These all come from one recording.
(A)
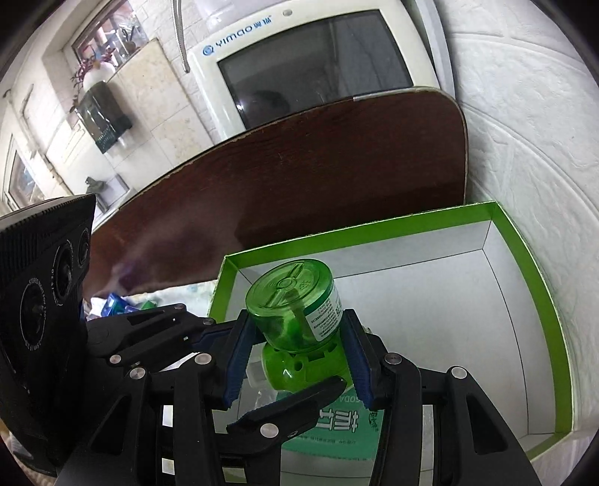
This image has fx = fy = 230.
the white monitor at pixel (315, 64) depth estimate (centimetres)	15
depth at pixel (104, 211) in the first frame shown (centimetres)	76
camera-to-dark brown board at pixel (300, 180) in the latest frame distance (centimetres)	18
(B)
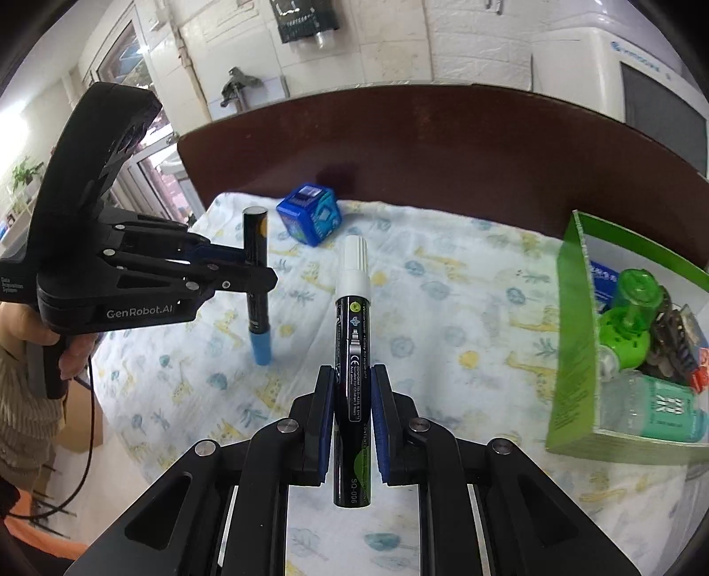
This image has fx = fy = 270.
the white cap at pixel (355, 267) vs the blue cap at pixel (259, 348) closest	white cap
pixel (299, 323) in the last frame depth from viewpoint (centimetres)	24
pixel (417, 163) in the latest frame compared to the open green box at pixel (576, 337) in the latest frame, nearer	open green box at pixel (576, 337) in the latest frame
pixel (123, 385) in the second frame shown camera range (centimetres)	23
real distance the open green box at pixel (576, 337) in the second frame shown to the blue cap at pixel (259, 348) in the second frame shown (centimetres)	24
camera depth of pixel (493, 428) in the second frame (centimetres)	15
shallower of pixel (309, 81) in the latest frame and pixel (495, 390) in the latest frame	pixel (495, 390) in the latest frame
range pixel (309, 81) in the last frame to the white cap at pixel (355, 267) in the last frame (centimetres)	83
